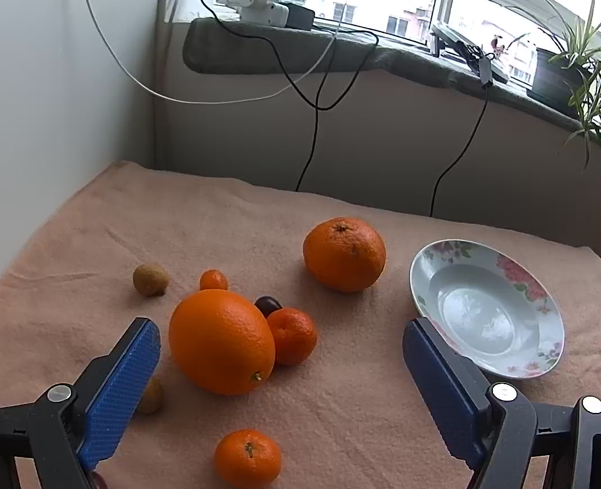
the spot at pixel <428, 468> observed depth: 18.7 cm
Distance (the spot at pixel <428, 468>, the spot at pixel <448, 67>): 53.2 cm
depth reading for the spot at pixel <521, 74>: 105.1 cm
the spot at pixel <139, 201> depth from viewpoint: 36.4 cm
